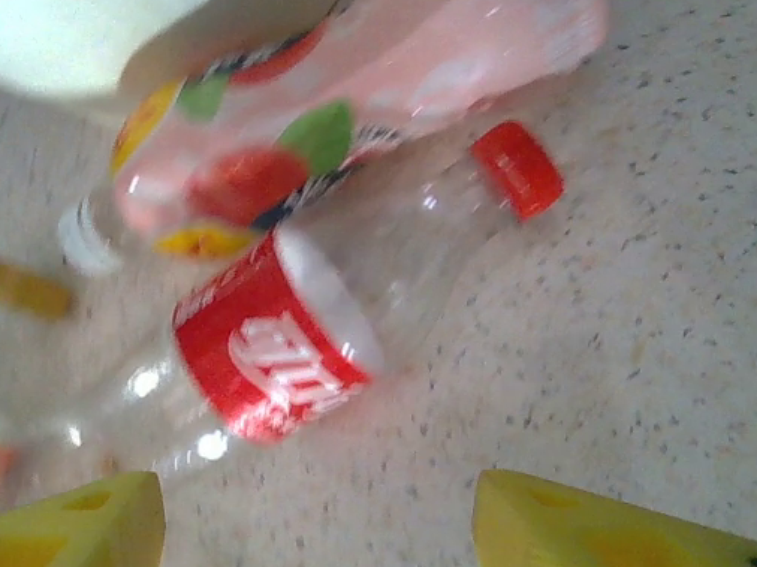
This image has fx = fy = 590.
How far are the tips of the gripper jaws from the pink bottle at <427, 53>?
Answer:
Approximately 13.3 centimetres.
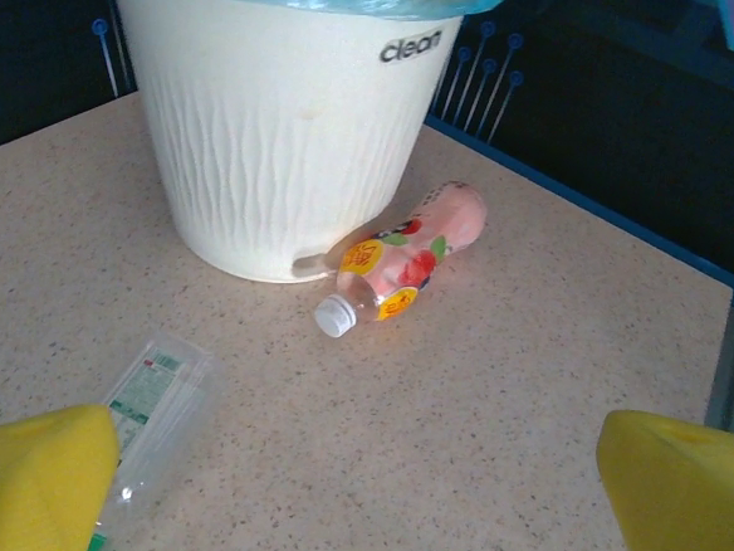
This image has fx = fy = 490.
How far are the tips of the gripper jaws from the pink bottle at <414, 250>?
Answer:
Approximately 32.5 centimetres.
